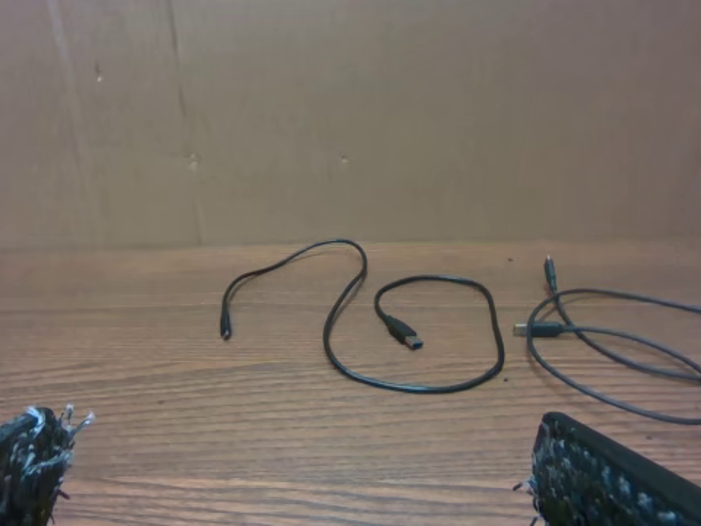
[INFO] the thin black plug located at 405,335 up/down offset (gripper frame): down by 0.164 m
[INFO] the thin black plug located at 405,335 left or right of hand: right
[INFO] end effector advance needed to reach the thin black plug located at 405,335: 0.284 m
